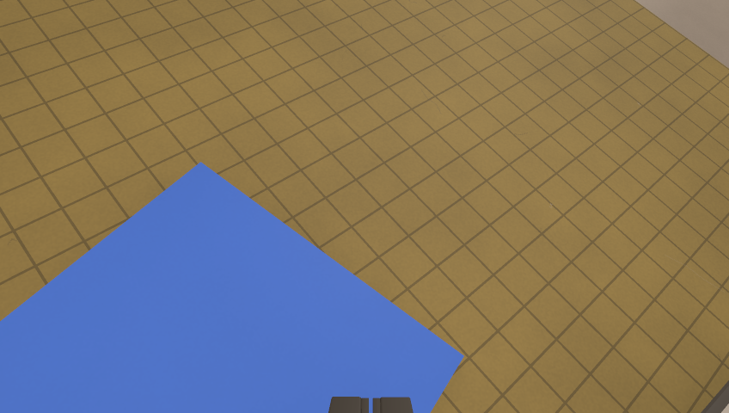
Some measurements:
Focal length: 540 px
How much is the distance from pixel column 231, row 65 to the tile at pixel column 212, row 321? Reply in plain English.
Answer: The distance separating pixel column 231, row 65 and the tile at pixel column 212, row 321 is roughly 3 inches.
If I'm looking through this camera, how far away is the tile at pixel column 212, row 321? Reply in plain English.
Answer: The depth of the tile at pixel column 212, row 321 is 5 inches.
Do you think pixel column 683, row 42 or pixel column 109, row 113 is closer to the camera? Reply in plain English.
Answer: In the comparison between pixel column 683, row 42 and pixel column 109, row 113, the closer to the camera is pixel column 109, row 113.
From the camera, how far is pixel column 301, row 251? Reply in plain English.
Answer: Measured from the camera, pixel column 301, row 251 is 5 inches away.
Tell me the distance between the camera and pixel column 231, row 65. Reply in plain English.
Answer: The photo places pixel column 231, row 65 at a depth of 7 inches.
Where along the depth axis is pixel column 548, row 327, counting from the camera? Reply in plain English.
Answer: In this image, the depth of pixel column 548, row 327 is roughly 6 inches.
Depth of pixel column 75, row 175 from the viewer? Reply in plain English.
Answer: The distance from the camera to pixel column 75, row 175 comes out to 6 inches.
